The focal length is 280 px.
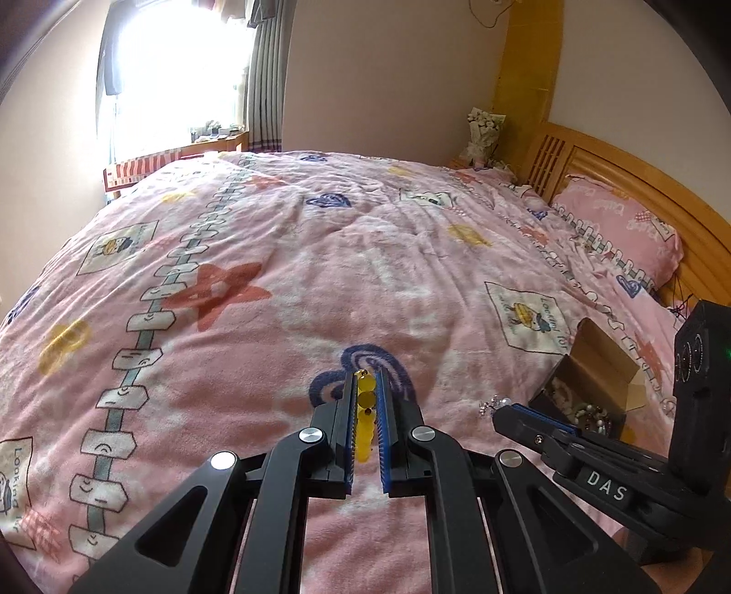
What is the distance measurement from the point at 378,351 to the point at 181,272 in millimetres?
343

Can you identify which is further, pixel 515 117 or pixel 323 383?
pixel 515 117

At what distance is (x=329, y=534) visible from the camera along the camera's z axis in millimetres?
185

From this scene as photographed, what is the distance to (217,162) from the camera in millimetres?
941

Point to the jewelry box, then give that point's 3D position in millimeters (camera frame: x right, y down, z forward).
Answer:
(589, 393), at (336, 117, 307)

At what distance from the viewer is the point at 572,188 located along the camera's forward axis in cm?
95.3

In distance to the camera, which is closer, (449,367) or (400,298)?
(449,367)

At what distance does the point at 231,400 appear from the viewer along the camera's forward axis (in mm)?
262

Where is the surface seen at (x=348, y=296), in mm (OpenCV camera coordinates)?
(-22, -26, 409)

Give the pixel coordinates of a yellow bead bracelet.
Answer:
(366, 413)

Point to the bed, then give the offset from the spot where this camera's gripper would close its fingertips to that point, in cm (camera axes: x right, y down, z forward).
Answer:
(274,283), offset (-13.4, -8.2, 27.7)

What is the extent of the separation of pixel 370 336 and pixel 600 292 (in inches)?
28.04

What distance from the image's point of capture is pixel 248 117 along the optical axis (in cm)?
174.0

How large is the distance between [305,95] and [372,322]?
5.835 feet

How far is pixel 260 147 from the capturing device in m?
1.941

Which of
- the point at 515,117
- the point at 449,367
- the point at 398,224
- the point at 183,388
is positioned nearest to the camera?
the point at 183,388

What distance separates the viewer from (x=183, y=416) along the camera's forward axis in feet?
0.770

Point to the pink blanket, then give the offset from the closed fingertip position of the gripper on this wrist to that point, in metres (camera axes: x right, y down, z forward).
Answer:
(346, 255), offset (-0.031, -0.143, 0.376)

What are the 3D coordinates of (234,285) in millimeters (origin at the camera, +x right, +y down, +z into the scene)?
(-197, -45, 394)

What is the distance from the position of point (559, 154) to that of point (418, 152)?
0.977 metres

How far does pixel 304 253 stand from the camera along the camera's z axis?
0.492 m
